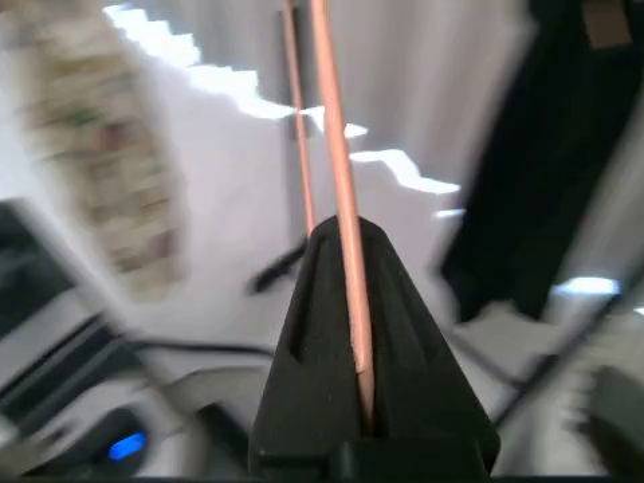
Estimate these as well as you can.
(1) From where this photo was taken, how far away is the surface at (x=263, y=205)? Measure in meters. Answer in JSON.
Solution: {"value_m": 1.43}
(2) is the surface at (x=209, y=295) nearer to camera compared to the surface at (x=408, y=116)
Answer in JSON.
Solution: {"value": true}
(3) Which sits in front relative to the camera, the surface at (x=263, y=362) or the surface at (x=48, y=379)? Answer in JSON.
Solution: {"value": "surface at (x=48, y=379)"}
(4) From the camera's point of view, is the surface at (x=369, y=54) or the surface at (x=160, y=333) farther away? Answer in JSON.
Solution: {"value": "surface at (x=369, y=54)"}
(5) Determine the distance from the surface at (x=408, y=116) to the surface at (x=48, y=379). Measure in meters. Answer in JSON.
Solution: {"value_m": 1.28}
